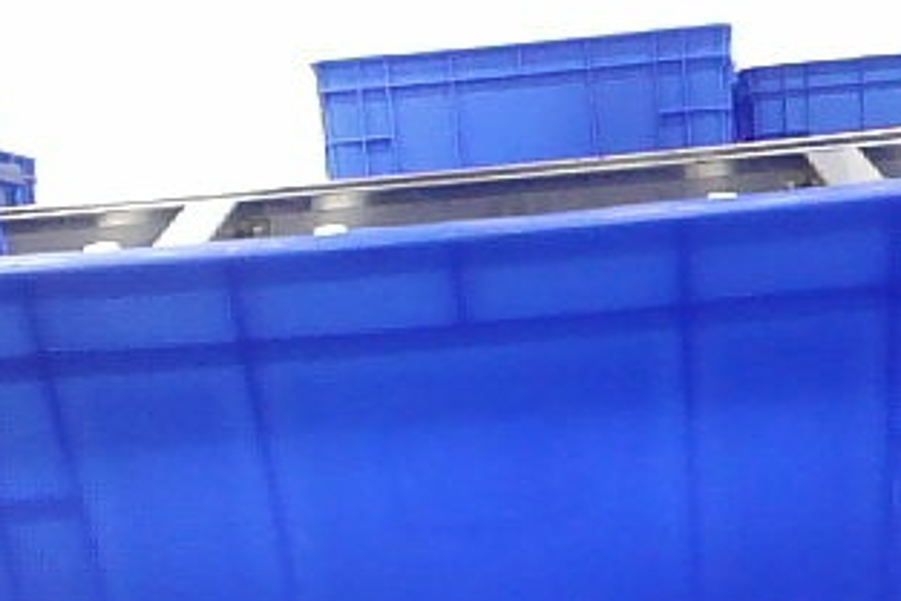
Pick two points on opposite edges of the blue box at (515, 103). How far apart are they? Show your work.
Physical span ≈ 42.7 cm
Opposite edges: (322, 121), (732, 83)
Span in pixels = √((732 − 322)² + (121 − 83)²) = 412 px
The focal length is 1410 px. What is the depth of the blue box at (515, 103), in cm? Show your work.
Distance = focal length × physical span / span in pixels = 1410 × 42.7 / 412 = 146.1 cm
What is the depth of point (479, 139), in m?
1.483
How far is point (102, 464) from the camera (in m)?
0.466
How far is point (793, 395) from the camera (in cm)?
45.5
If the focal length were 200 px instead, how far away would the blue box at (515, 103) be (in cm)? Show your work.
Distance = focal length × physical span / span in pixels = 200 × 42.7 / 412 = 20.7 cm
